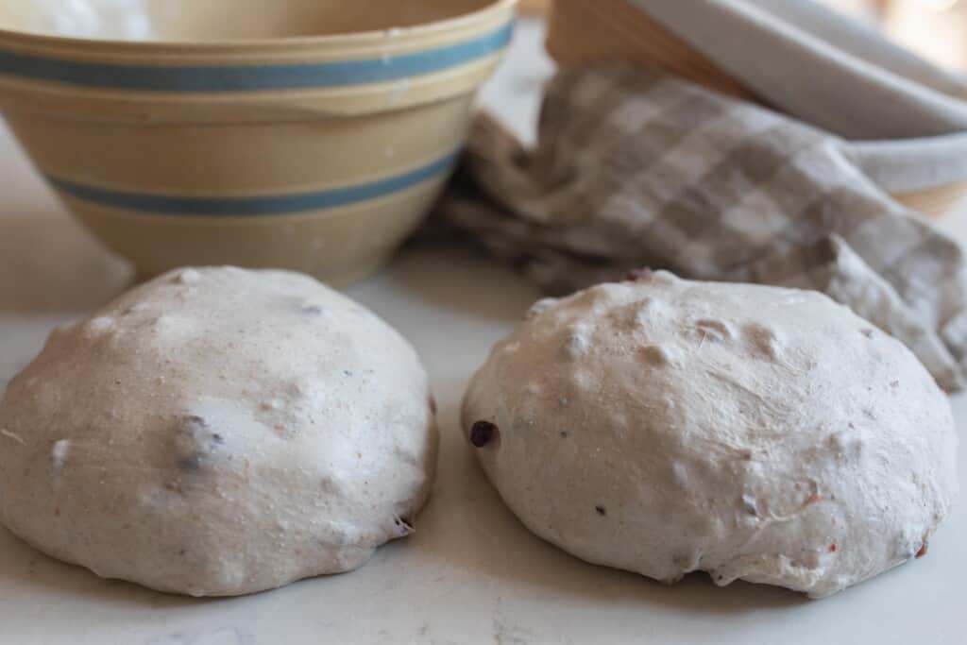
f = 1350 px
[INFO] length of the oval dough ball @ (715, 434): 190 mm
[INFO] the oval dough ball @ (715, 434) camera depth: 510 mm
